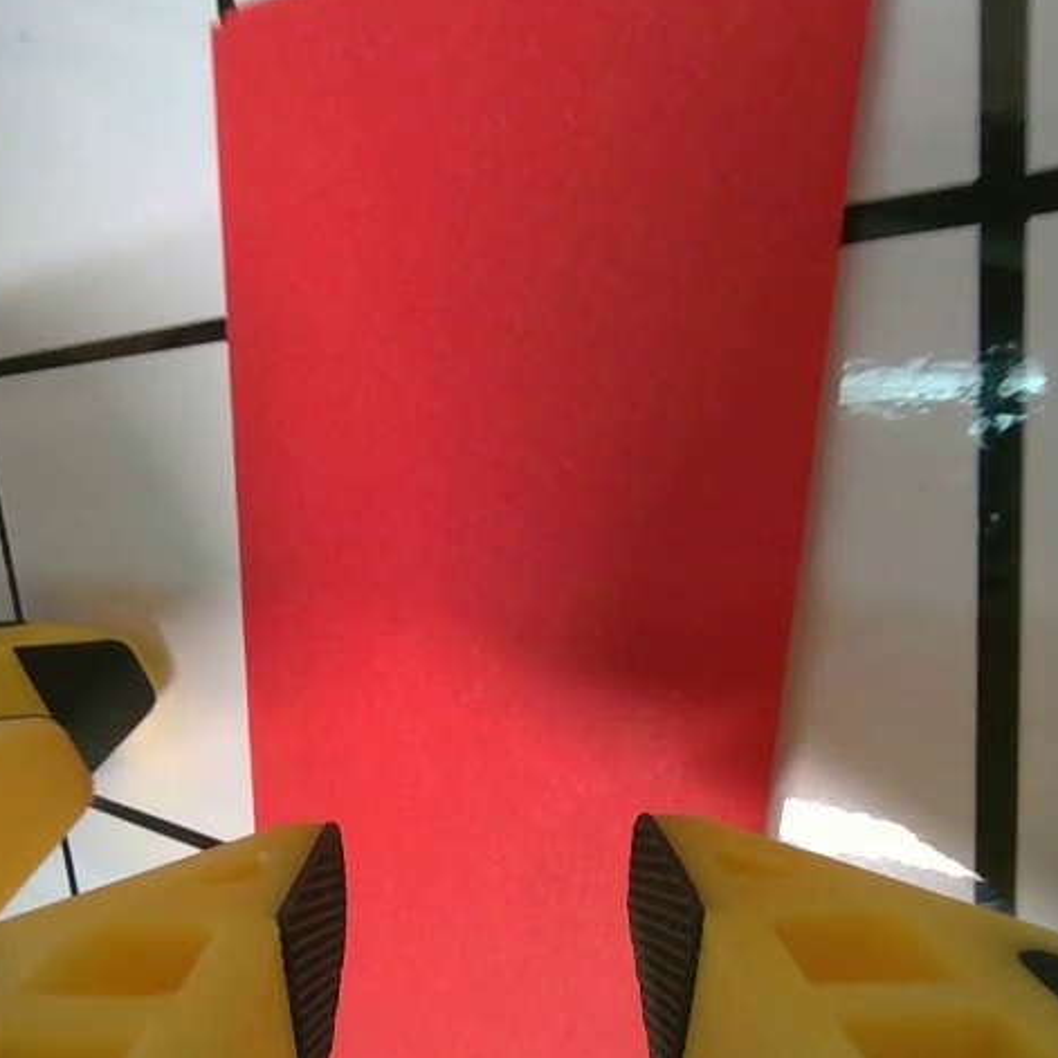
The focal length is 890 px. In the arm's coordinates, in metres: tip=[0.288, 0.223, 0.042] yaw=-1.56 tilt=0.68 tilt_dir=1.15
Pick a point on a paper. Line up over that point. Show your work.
Paper: at (526, 436)
Where the gripper would land: (625, 758)
Gap right in the image ≈ -0.014 m
Gap up in the image ≈ 0.042 m
Image right, in the arm's axes = (cos(yaw), sin(yaw)) = (cos(-1.56), sin(-1.56)) = (0.011, -1.000)
Image up, in the arm's axes = (-sin(yaw), cos(yaw)) = (1.000, 0.011)
Move = gap right * image right + gap up * image up = -0.014 * (0.011, -1.000) + 0.042 * (1.000, 0.011) = (0.042, 0.014) m
Goal = tip + move = (0.288, 0.223) + (0.042, 0.014) = (0.330, 0.237) m
Length of the move = sqrt(0.042^2 + 0.014^2) = 0.044 m
Lined up to begin with (within 0.02 m)? 0.044 >= 0.02, so no
